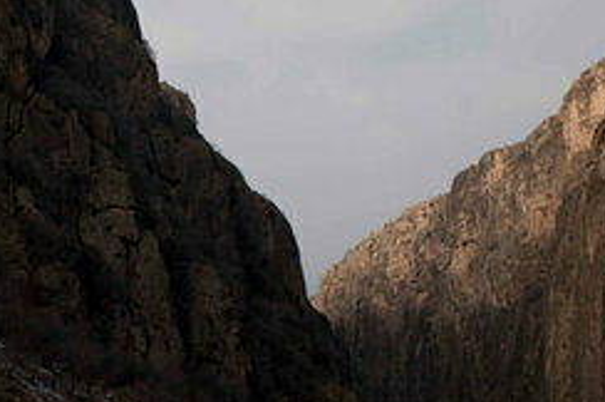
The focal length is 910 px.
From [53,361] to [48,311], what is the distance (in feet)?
20.7

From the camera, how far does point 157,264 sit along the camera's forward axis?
187 ft

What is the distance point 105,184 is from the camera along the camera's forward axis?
57340 millimetres

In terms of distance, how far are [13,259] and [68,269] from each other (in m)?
3.75

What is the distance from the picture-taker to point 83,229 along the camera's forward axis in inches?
2143

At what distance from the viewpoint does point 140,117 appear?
72143mm

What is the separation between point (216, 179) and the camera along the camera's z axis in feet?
243

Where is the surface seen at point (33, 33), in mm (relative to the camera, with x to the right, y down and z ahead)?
(-18372, -11426, 60569)

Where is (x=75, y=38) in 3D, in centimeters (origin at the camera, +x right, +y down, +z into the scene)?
(-1791, -1277, 7030)

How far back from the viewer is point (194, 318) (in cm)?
5999

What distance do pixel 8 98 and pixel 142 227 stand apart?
11767mm

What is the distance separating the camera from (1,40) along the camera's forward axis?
55.8 m

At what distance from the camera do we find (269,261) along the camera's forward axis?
7770cm

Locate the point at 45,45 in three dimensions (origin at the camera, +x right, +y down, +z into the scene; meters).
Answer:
(-17.97, -10.84, 62.14)

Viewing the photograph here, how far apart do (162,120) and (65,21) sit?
37.1 feet

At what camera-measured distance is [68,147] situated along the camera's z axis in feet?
187
